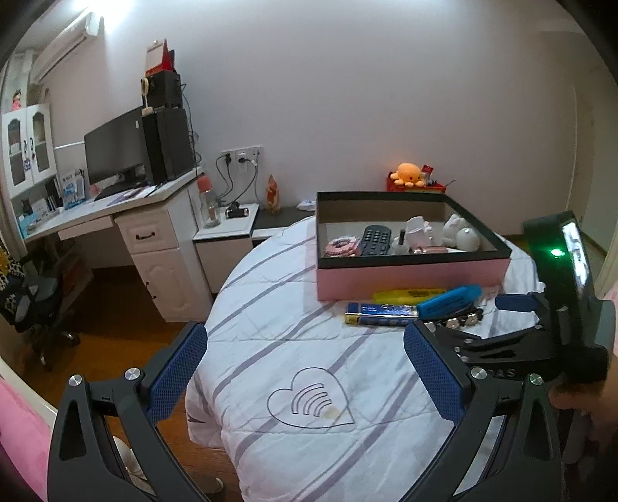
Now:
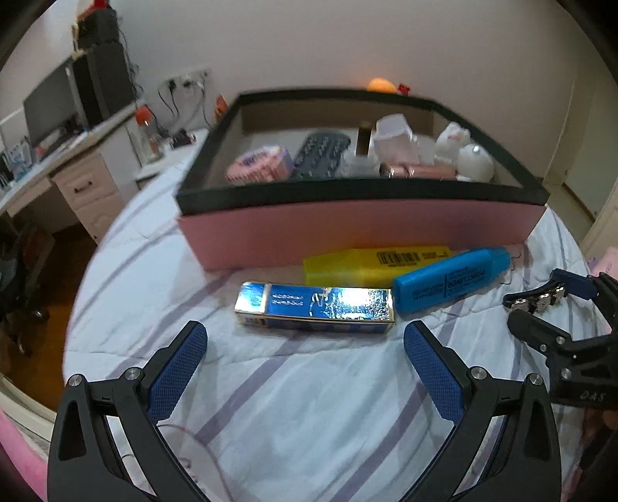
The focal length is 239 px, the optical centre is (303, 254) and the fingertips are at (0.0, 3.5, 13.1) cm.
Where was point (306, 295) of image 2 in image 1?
[377, 307]
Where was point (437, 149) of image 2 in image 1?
[443, 233]
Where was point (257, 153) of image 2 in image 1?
[341, 239]
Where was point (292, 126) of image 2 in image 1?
[351, 218]
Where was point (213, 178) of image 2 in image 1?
[322, 253]
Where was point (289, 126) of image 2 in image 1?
[349, 218]
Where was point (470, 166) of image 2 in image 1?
[463, 242]
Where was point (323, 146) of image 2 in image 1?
[376, 235]
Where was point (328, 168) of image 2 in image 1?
[381, 249]
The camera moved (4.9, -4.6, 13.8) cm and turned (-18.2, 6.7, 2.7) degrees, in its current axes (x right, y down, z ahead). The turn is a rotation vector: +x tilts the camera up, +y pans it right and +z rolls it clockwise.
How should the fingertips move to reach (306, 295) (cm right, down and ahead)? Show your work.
Match in image 1: (377, 307)
Lens distortion: small
Without the rotation = (377, 307) rotated by (18.2, -6.7, -2.7) degrees = (347, 227)
Parallax in y = 227 - 295 = -68 px
Pixels from centre = 227 - 254 = -27 px
Depth = (focal length * move down - pixels from centre * move ahead) / parallax = (239 * (-4.6) - (-27) * 13.8) / (-68) = (-1099.4 - (-372.6)) / (-68) = -726.8 / (-68) = 10.7 cm
Right of the camera = (x - centre x) * depth / focal length = (306 - 303) * 10.7 / 239 = 0.1 cm
Down from the camera = (y - centre y) * depth / focal length = (295 - 254) * 10.7 / 239 = 1.8 cm
Offset = (right, down, depth) - fingertips = (0.1, 1.8, 10.7) - (0.0, 3.5, 13.1) = (0.1, -1.7, -2.4) cm
Would closing now pinch that exact spot? no
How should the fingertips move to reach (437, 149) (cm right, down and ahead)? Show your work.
Match in image 1: (443, 233)
Lens distortion: too large to triangulate
Estimated depth: about 19.9 cm
Right of the camera: about 13.8 cm
Down from the camera: about -10.7 cm
Offset = (right, down, depth) - fingertips = (13.8, -10.7, 19.9) - (0.0, 3.5, 13.1) = (13.8, -14.2, 6.8) cm
Would closing now pinch that exact spot? no
